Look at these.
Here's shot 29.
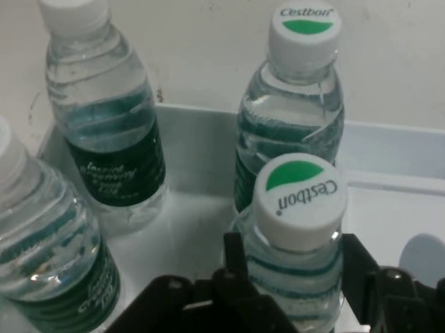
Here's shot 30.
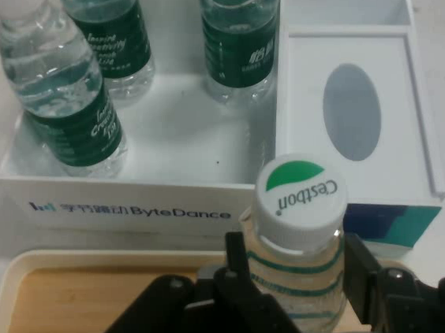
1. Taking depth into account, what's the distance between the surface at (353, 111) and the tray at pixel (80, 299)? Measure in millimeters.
245 mm.
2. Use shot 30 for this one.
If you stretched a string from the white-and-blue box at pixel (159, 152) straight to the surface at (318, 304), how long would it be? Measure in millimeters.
271 mm.
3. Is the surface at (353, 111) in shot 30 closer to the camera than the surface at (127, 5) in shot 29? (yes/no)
Yes.
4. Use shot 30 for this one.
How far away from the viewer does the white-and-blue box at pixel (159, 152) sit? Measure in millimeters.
423 mm.
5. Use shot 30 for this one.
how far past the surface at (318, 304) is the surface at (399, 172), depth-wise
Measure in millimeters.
145 mm.
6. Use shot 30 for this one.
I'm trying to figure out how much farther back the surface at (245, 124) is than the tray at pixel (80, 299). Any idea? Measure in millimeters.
80 mm.
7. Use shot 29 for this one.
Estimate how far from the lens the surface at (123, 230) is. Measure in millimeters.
362 mm.
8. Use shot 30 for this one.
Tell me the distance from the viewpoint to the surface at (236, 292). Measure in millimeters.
124 mm.
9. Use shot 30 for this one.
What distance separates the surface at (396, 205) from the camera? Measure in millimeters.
311 mm.
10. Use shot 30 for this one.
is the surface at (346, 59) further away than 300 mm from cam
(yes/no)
Yes.
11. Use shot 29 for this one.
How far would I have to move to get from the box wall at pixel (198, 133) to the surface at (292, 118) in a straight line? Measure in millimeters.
120 mm.
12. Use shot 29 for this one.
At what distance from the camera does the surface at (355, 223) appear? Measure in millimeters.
286 mm.
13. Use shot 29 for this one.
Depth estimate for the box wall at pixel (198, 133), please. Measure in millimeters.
352 mm.
